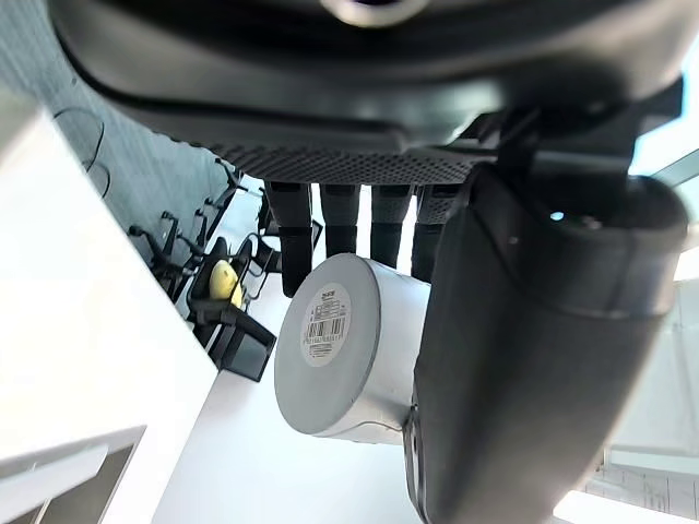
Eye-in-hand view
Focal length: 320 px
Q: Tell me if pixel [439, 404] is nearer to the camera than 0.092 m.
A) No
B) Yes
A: B
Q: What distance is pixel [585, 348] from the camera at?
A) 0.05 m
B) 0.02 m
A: A
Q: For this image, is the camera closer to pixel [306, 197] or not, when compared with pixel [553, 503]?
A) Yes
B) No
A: B
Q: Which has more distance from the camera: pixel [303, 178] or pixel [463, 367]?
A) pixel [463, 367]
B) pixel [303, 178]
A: B
